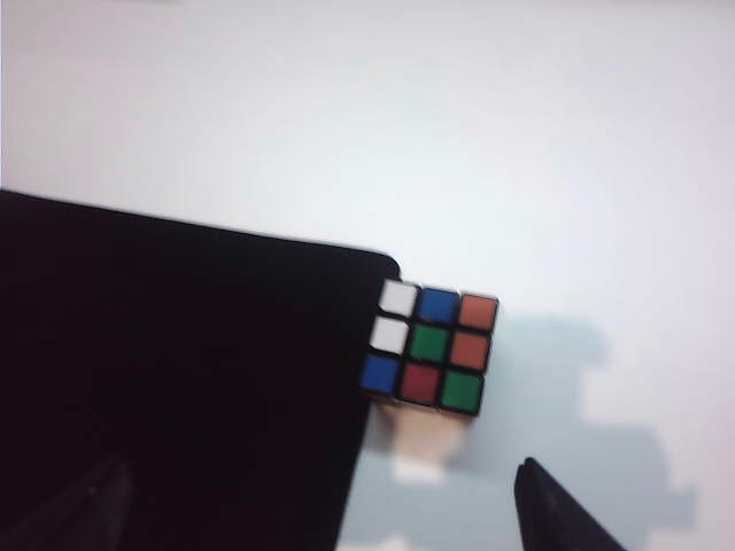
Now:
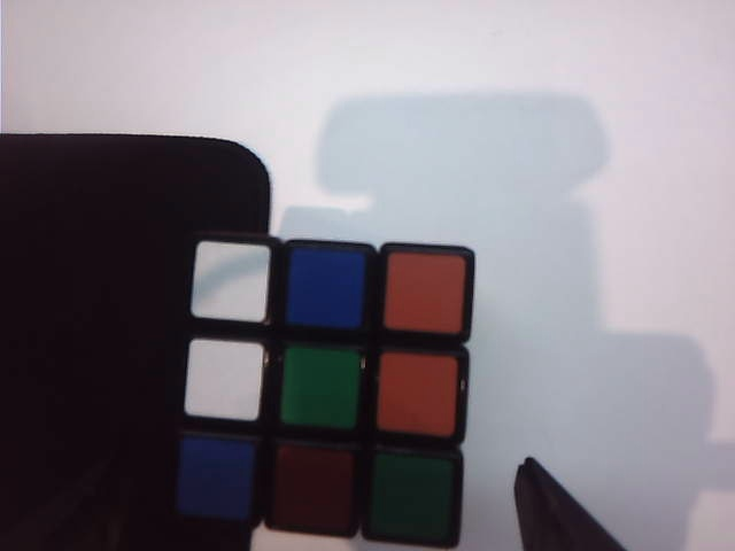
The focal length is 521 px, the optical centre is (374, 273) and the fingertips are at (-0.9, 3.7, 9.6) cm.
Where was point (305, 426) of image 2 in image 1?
[420, 358]
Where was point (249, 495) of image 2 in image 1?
[392, 383]
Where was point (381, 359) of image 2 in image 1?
[455, 335]
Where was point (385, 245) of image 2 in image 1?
[462, 294]
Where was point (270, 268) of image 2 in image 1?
[415, 295]
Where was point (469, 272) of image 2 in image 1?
[495, 308]
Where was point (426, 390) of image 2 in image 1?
[472, 349]
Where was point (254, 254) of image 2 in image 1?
[409, 290]
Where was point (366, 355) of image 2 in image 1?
[449, 332]
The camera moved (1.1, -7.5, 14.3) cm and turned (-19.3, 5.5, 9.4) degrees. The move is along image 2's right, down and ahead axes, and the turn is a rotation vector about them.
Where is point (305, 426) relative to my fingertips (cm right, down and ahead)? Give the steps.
Match in image 1: (420, 358)
Lens distortion: small
With the camera's turn undone = (420, 358) rotated by (19.3, -5.5, -9.4) degrees = (368, 177)
Disparity in y = 177 - 426 = -249 px
Pixels from centre = 177 - 273 = -96 px
Depth = (focal length × move down - pixels from centre × move ahead) / disparity = (521 × (-7.5) - (-96) × 14.3) / (-249) = (-3907.5 - (-1372.8)) / (-249) = -2534.7 / (-249) = 10.2 cm
Right of the camera = (x - centre x) × depth / focal length = (305 - 374) × 10.2 / 521 = -1.4 cm
Down from the camera = (y - centre y) × depth / focal length = (426 - 273) × 10.2 / 521 = 3.0 cm
Offset = (right, down, depth) - fingertips = (-1.4, 3.0, 10.2) - (-0.9, 3.7, 9.6) = (-0.5, -0.7, 0.6) cm
If I closed now, would that point be between the fingertips? maybe
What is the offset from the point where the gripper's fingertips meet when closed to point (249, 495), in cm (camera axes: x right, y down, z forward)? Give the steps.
Match in image 1: (392, 383)
Lens distortion: small
With the camera's turn undone = (392, 383) rotated by (19.3, -5.5, -9.4) degrees = (345, 206)
Disparity in y = 206 - 495 = -289 px
Pixels from centre = 206 - 273 = -67 px
Depth = (focal length × move down - pixels from centre × move ahead) / disparity = (521 × (-7.5) - (-67) × 14.3) / (-289) = (-3907.5 - (-958.1)) / (-289) = -2949.4 / (-289) = 10.2 cm
Right of the camera = (x - centre x) × depth / focal length = (249 - 374) × 10.2 / 521 = -2.4 cm
Down from the camera = (y - centre y) × depth / focal length = (495 - 273) × 10.2 / 521 = 4.3 cm
Offset = (right, down, depth) - fingertips = (-2.4, 4.3, 10.2) - (-0.9, 3.7, 9.6) = (-1.5, 0.6, 0.6) cm
If I closed now, would that point be between the fingertips? yes
